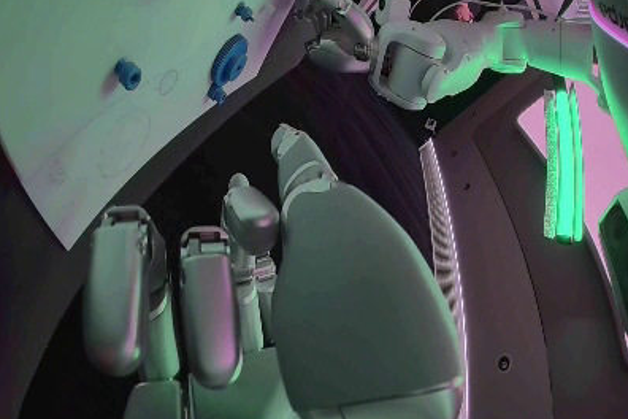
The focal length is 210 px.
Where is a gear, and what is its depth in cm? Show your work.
Pixel: (229, 64)
Opposite edges: (214, 84), (245, 38)
Apparent size = sqrt((245 - 214)^2 + (84 - 38)^2) = 55 px
Real size: about 6.1 cm
Depth = focal length * real size / apparent size = 210 * 6.1 / 55 = 23.3 cm
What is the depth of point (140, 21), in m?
0.090
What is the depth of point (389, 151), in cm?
201.8
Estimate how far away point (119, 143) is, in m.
0.146
